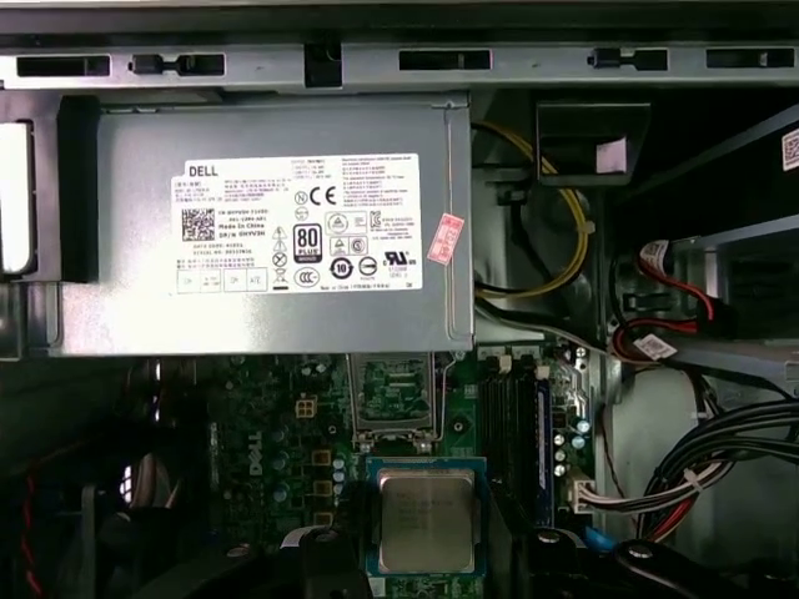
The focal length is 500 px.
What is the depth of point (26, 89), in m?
0.14
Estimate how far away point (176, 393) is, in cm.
25.3
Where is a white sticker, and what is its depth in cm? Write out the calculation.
Position in the image: (308, 224)
Edges: (173, 228), (419, 221)
Span in pixels = √((419 − 173)² + (228 − 221)²) = 246 px
Physical span ≈ 7.7 cm
Distance = focal length × physical span ÷ span in pixels = 500 × 7.7 ÷ 246 = 15.7 cm
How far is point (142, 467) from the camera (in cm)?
20.6
